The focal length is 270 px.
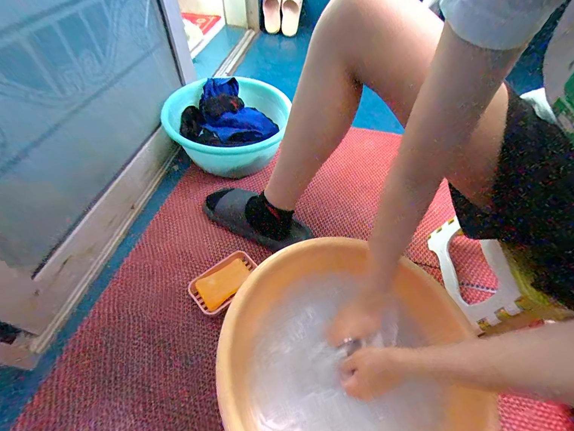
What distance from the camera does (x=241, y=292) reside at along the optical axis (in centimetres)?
42.9

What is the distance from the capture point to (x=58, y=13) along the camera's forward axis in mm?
370

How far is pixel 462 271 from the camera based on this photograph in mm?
597

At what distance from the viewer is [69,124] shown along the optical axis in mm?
486

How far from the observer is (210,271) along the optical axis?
0.538 m

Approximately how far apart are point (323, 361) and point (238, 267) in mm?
242

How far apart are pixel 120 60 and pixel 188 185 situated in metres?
0.284

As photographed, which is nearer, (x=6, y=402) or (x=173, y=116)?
(x=6, y=402)

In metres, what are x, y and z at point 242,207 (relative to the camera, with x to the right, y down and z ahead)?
(-0.098, -0.018, 0.601)

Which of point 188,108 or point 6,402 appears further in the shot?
point 188,108

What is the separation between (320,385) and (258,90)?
0.714m

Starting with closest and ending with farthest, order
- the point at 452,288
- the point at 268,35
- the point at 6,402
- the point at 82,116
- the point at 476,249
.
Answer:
the point at 6,402 → the point at 82,116 → the point at 452,288 → the point at 476,249 → the point at 268,35

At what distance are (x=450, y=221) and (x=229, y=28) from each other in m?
1.228

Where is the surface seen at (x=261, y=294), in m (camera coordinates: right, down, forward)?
(-0.042, 0.128, 0.441)

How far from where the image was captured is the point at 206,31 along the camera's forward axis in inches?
44.36

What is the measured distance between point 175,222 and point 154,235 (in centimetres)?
5.6

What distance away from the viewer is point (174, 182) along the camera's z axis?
0.664 metres

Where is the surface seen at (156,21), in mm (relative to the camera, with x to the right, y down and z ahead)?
(-297, -441, 618)

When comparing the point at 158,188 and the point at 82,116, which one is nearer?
the point at 82,116

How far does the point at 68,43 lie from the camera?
0.411 metres

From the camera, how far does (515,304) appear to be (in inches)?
15.73

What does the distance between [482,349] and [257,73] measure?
1.170 m

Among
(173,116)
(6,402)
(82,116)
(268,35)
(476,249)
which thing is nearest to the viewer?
(6,402)
